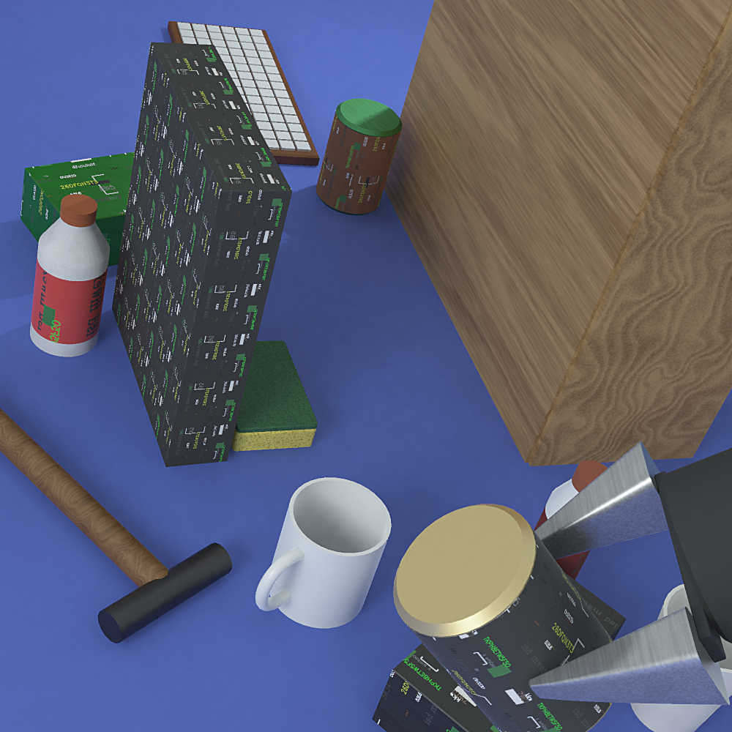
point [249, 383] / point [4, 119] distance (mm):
494
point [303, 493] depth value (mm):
994
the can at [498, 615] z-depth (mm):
574
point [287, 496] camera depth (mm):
1098
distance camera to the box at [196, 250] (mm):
974
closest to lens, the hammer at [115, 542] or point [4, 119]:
hammer at [115, 542]
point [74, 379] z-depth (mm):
1144
